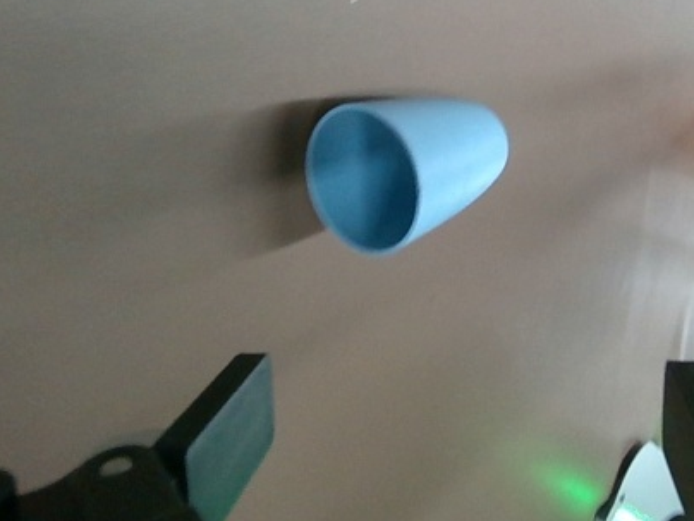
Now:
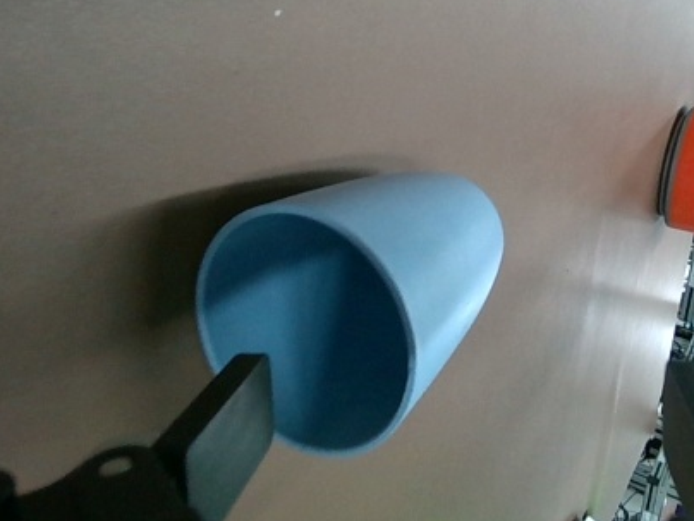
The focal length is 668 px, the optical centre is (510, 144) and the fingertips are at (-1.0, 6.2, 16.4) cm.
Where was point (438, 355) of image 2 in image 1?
[439, 210]
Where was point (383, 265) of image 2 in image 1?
[411, 150]
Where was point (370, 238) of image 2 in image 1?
[406, 131]
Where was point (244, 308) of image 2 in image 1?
[337, 166]
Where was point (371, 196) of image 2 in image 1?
[412, 107]
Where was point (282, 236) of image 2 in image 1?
[359, 124]
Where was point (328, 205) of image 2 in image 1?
[386, 109]
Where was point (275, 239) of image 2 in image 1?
[356, 126]
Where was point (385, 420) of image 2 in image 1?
[402, 235]
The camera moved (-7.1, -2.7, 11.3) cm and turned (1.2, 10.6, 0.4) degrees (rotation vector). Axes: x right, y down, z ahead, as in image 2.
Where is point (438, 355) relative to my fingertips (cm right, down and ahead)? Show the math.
Same point in image 1: (439, 210)
Lens distortion: small
With the camera's turn undone = (439, 210) rotated by (-1.2, -10.6, -0.4) degrees = (310, 228)
Parallax in x = 310 - 438 = -128 px
Pixels from centre = 310 - 510 = -200 px
Depth = (focal length · move right - pixels from centre · move ahead) / parallax = (668 · (-7.1) - (-200) · 11.3) / (-128) = (-4742.8 - (-2260)) / (-128) = -2482.8 / (-128) = 19.4 cm
Right of the camera = (x - centre x) · depth / focal length = (438 - 510) · 19.4 / 668 = -2.1 cm
Down from the camera = (y - centre y) · depth / focal length = (355 - 144) · 19.4 / 668 = 6.1 cm
Offset = (right, down, depth) - fingertips = (-2.1, 6.1, 19.4) - (-1.0, 6.2, 16.4) = (-1.1, -0.1, 3.0) cm
Would closing now pinch that exact spot? no
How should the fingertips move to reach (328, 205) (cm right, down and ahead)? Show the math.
Same point in image 1: (386, 109)
Lens distortion: small
With the camera's turn undone = (386, 109) rotated by (-1.2, -10.6, -0.4) degrees = (252, 123)
Parallax in y = 123 - 205 = -82 px
Pixels from centre = 123 - 144 = -21 px
Depth = (focal length · move down - pixels from centre · move ahead) / parallax = (668 · (-2.7) - (-21) · 11.3) / (-82) = (-1803.6 - (-237.3)) / (-82) = -1566.3 / (-82) = 19.1 cm
Right of the camera = (x - centre x) · depth / focal length = (328 - 510) · 19.1 / 668 = -5.2 cm
Down from the camera = (y - centre y) · depth / focal length = (205 - 144) · 19.1 / 668 = 1.7 cm
Offset = (right, down, depth) - fingertips = (-5.2, 1.7, 19.1) - (-1.0, 6.2, 16.4) = (-4.2, -4.5, 2.7) cm
Would closing now pinch that exact spot? no
